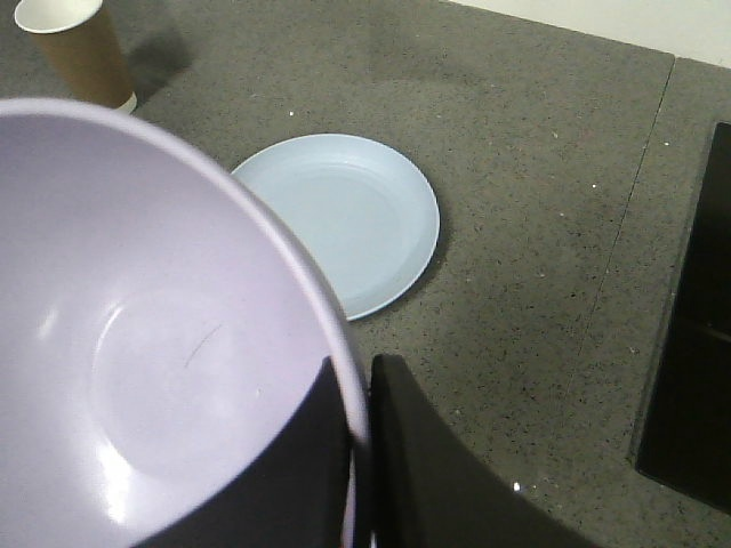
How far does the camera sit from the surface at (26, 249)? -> 150 mm, roughly.
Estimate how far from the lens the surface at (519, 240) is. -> Its depth is about 536 mm.
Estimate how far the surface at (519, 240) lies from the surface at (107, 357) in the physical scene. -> Around 435 mm, point to point.
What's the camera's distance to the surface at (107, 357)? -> Somewhere near 164 mm.
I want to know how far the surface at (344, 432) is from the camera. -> It's roughly 86 mm from the lens.
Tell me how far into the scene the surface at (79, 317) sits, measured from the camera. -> Roughly 163 mm from the viewpoint.
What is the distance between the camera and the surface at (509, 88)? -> It's roughly 657 mm from the lens.
